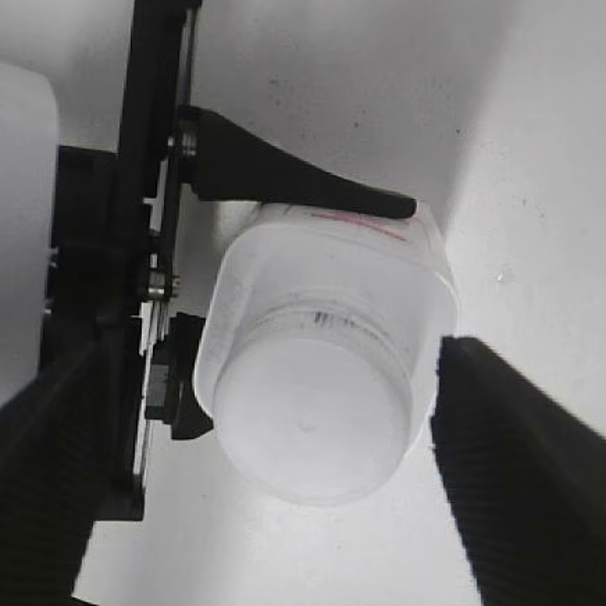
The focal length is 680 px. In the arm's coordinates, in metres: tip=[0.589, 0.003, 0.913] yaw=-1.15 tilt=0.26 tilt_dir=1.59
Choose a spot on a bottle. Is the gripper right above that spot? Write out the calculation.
Bottle: at (335, 303)
Spot straight below the gripper: (285, 366)
Gap right in the picture ≈ 0.007 m
Gap up in the picture ≈ 0.008 m
Picture right, in the arm's axes = (cos(yaw), sin(yaw)) = (cos(-1.15), sin(-1.15)) = (0.408, -0.913)
Picture up, in the arm's axes = (-sin(yaw), cos(yaw)) = (0.913, 0.408)
Move = gap right × picture right + gap up × picture up = 0.007 × (0.408, -0.913) + 0.008 × (0.913, 0.408) = (0.010, -0.003) m
Goal = tip + move = (0.589, 0.003) + (0.010, -0.003) = (0.599, 0.000) m
Length of the move = √(0.010² + (-0.003)²) = 0.010 m
Lined up (within 0.02 m)? 0.010 < 0.02, so yes
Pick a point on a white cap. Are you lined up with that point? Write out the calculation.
White cap: at (310, 407)
Spot straight below the gripper: (285, 366)
Gap right in the picture ≈ 0.004 m
Gap up in the picture ≈ -0.007 m
Picture right, in the arm's axes = (cos(yaw), sin(yaw)) = (cos(-1.15), sin(-1.15)) = (0.408, -0.913)
Picture up, in the arm's axes = (-sin(yaw), cos(yaw)) = (0.913, 0.408)
Move = gap right × picture right + gap up × picture up = 0.004 × (0.408, -0.913) + (-0.007) × (0.913, 0.408) = (-0.005, -0.007) m
Goal = tip + move = (0.589, 0.003) + (-0.005, -0.007) = (0.584, -0.004) m
Length of the move = √((-0.005)² + (-0.007)²) = 0.009 m
Lined up (within 0.02 m)? 0.009 < 0.02, so yes
